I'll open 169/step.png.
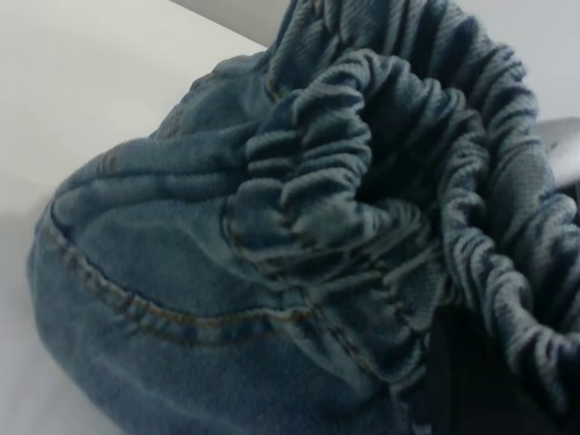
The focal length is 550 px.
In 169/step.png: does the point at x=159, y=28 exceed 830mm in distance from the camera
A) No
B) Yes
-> A
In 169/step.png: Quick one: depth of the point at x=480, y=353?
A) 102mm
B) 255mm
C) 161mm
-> A
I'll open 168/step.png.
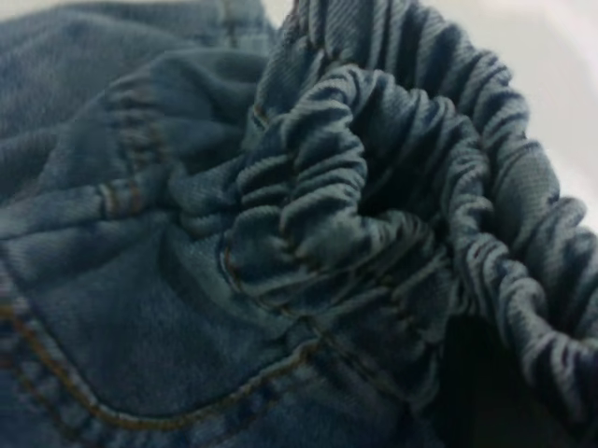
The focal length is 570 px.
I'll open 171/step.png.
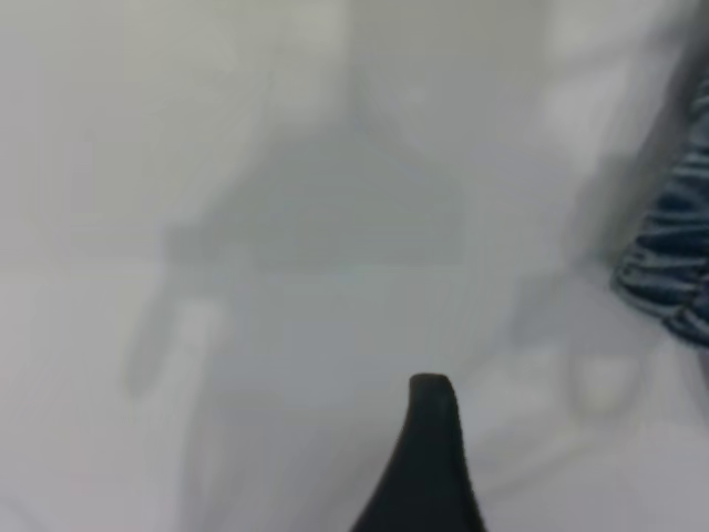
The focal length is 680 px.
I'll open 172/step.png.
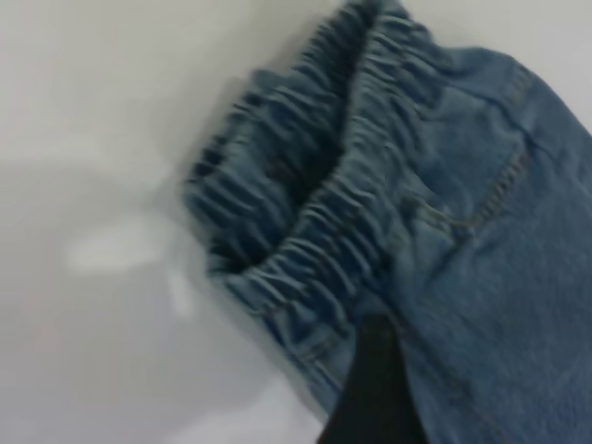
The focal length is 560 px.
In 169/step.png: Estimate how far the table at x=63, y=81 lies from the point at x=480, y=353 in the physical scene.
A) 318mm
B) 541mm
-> A
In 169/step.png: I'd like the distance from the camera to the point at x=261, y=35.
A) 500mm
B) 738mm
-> A
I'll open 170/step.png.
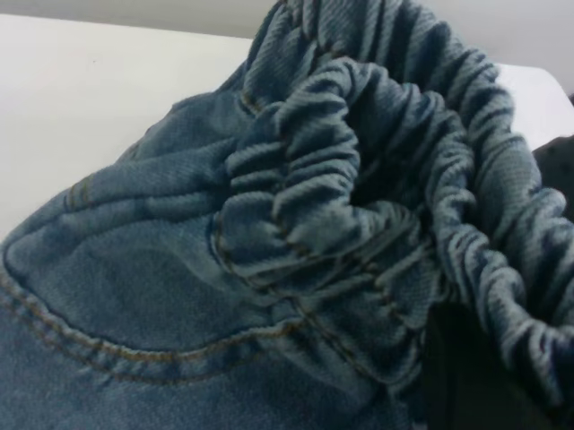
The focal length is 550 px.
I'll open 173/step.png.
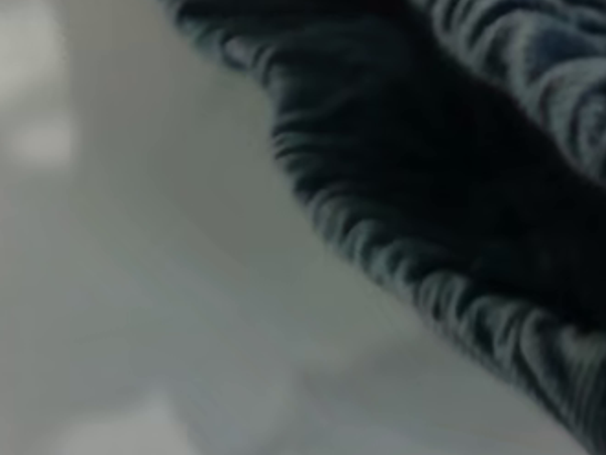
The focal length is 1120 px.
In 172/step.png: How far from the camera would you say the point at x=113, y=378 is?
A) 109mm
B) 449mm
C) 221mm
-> C
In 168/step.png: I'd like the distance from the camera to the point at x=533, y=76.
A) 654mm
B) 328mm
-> B
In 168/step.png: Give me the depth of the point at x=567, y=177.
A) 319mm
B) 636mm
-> A
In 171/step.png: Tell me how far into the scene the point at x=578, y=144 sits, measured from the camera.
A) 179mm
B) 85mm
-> A
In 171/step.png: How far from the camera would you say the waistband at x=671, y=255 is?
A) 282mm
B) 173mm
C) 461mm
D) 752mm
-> B
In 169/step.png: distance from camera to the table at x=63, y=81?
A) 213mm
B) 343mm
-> B
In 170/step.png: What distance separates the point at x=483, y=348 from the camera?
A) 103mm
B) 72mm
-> A
